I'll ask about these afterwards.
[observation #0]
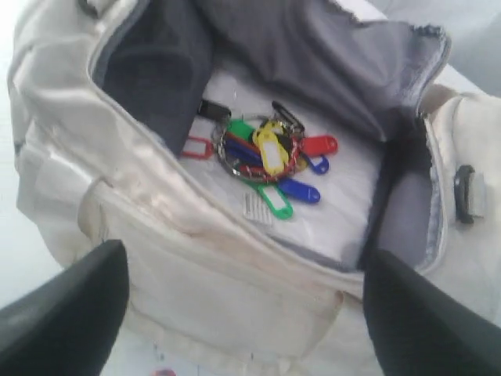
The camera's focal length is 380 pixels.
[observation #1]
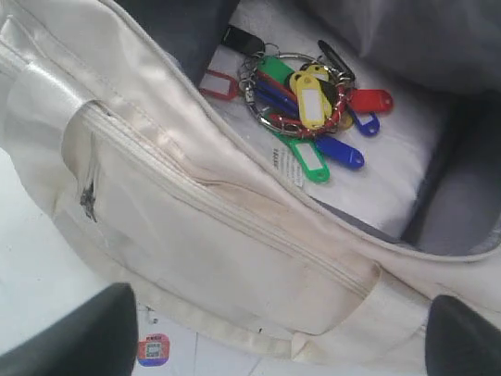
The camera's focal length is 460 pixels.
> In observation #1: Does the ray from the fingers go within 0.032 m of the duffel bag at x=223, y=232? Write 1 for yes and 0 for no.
0
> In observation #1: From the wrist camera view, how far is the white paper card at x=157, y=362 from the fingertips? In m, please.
0.299
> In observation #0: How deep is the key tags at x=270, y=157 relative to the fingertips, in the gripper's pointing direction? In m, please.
0.277
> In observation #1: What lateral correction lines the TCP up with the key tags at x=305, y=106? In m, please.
right: 0.020
